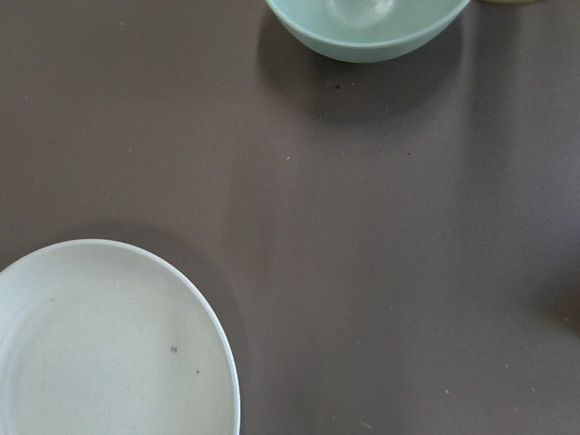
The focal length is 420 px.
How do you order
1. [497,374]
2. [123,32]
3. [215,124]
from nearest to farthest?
1. [497,374]
2. [215,124]
3. [123,32]

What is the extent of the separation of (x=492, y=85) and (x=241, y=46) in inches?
6.69

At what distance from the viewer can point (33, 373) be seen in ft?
0.915

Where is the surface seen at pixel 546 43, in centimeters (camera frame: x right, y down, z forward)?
(16.3, -11.0, 26.6)

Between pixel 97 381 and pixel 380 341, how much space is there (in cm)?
18.4

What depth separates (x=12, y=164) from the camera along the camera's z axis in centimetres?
31.1

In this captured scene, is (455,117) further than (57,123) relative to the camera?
No

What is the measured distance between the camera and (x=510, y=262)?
25.2cm

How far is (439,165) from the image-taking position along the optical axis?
0.871 ft

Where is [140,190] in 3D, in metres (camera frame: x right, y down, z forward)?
(-0.106, -0.018, 0.293)

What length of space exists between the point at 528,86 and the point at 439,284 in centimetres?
13.7

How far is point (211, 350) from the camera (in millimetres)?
262

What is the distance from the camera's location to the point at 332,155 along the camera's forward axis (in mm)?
276

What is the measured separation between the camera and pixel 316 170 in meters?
0.276

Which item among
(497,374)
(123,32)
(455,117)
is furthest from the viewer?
(123,32)

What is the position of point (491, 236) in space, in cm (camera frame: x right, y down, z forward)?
(12.2, 1.2, 25.5)

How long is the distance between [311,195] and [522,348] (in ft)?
0.509

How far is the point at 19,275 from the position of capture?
0.887ft

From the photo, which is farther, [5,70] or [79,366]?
[5,70]

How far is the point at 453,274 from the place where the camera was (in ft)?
0.839

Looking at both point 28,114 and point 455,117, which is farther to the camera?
point 28,114

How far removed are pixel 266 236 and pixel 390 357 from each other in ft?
0.352

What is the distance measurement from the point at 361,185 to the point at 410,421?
0.146 metres
